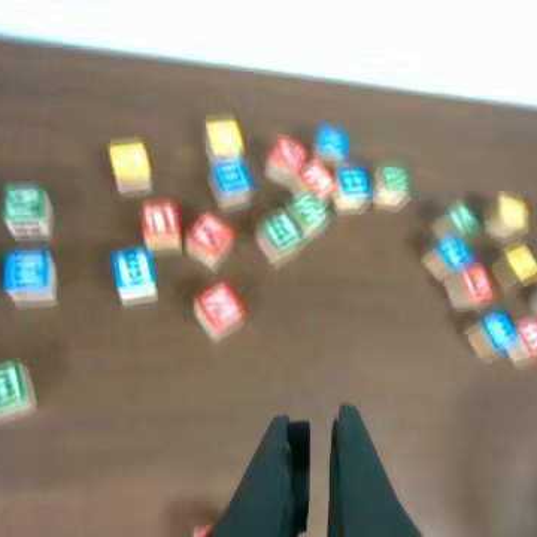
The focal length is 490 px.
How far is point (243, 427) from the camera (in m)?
0.401
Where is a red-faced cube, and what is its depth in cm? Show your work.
Location: (209, 239)
Edge pixels: (197, 260), (221, 220)
Span in pixels = √((221 − 197)² + (260 − 220)²) = 47 px
Physical span ≈ 4.3 cm
Distance from the camera = focal length × physical span / span in pixels = 490 × 4.3 / 47 = 44.8 cm
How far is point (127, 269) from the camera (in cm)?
39.7
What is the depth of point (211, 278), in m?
0.444
